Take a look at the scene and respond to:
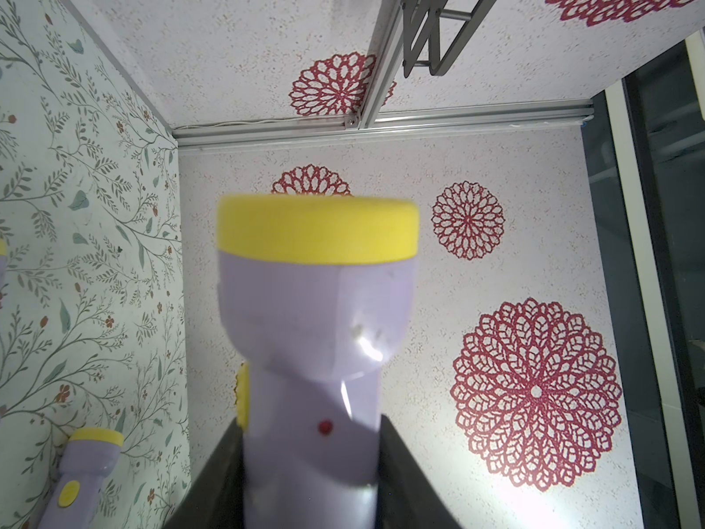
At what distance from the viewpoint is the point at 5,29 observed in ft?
0.680

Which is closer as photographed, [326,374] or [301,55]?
[326,374]

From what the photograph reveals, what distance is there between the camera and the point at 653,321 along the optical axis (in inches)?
70.63

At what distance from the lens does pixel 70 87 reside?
0.276 m

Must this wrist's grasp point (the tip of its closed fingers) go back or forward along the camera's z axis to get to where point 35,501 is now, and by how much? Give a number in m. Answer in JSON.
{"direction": "forward", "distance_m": 0.110}

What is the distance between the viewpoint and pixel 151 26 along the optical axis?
1.211ft

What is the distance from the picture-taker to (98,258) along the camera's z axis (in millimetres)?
299

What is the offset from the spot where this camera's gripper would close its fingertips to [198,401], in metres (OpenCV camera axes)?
(-0.314, 0.221, 0.495)

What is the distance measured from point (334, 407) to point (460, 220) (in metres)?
0.712

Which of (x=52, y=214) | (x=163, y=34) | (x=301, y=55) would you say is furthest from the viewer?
(x=301, y=55)

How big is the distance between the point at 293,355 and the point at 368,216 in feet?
0.102

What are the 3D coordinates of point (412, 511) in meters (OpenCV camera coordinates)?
(0.012, 0.048, 0.064)

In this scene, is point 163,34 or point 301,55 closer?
point 163,34

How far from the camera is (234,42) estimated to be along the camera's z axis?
16.58 inches

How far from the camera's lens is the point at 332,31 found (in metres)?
0.438

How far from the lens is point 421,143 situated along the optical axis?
2.356 ft

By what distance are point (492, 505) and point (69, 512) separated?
77.6 cm

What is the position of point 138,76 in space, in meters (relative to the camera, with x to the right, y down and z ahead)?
(-0.335, -0.274, 0.420)

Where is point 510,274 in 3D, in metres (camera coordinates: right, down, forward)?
(0.356, 0.022, 0.737)

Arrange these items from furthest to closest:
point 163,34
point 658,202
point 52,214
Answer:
point 658,202
point 163,34
point 52,214

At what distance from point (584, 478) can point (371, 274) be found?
3.100ft

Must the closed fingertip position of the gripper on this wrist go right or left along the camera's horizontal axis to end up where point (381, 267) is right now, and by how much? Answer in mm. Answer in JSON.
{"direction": "right", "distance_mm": 18}

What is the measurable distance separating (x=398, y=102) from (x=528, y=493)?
33.21 inches

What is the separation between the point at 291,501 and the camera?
0.069m

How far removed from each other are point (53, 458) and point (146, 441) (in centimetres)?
15.9

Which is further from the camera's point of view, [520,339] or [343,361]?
[520,339]

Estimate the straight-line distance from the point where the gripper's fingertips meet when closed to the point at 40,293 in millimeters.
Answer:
287
